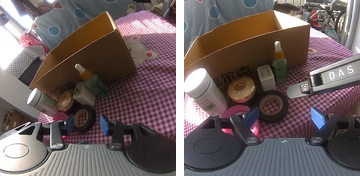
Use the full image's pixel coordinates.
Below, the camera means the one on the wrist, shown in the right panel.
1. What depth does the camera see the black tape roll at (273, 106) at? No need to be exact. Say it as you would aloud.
Twenty centimetres
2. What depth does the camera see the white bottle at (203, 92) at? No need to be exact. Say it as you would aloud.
Twelve centimetres
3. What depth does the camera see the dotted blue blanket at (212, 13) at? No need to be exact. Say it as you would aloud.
Ninety-seven centimetres
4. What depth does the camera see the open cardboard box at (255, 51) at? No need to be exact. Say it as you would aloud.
Twenty centimetres
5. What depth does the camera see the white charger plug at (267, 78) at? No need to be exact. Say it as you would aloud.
Nineteen centimetres
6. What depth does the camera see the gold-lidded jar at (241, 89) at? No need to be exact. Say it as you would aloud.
Eighteen centimetres
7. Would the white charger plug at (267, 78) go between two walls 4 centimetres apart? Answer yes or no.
Yes
